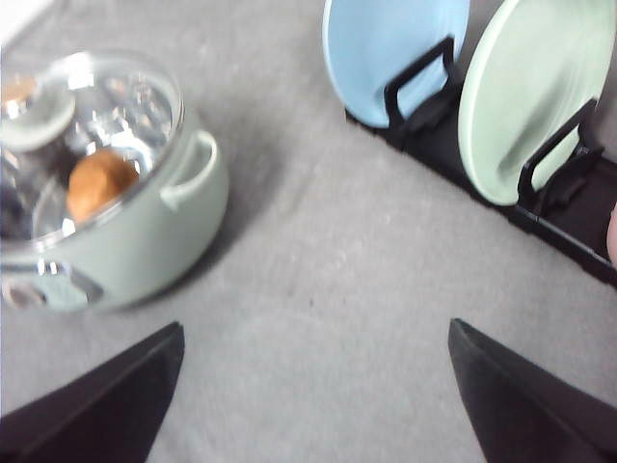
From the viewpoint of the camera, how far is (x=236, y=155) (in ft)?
1.830

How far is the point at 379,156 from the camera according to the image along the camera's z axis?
51.4 centimetres

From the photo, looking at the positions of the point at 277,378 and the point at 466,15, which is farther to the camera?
the point at 466,15

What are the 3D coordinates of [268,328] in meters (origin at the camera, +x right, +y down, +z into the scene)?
(-0.047, 0.094, 0.418)

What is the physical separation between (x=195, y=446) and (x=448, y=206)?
331 millimetres

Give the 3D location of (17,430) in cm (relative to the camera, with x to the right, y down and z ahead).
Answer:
(-4.9, 3.3, 7.2)

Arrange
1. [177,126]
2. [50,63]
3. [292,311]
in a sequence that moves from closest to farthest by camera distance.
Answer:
[177,126], [292,311], [50,63]

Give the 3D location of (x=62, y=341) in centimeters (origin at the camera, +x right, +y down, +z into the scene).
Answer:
(-26.5, 11.6, 45.5)

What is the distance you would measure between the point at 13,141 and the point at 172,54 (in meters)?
0.394

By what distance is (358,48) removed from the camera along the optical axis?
0.460 m

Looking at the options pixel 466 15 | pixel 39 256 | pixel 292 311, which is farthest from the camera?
pixel 466 15

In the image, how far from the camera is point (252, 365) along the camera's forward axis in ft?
1.318

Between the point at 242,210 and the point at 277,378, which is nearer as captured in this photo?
the point at 277,378

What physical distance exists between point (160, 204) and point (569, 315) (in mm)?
367

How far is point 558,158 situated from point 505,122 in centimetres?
8.9

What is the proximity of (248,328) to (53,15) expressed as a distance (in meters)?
0.809

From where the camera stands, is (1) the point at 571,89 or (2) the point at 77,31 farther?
(2) the point at 77,31

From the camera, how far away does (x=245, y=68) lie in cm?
65.4

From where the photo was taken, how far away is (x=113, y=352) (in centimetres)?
43.8

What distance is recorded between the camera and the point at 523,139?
42.7cm

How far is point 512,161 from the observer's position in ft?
1.397

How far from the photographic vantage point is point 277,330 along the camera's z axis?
1.363ft

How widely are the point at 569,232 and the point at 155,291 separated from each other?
1.324ft
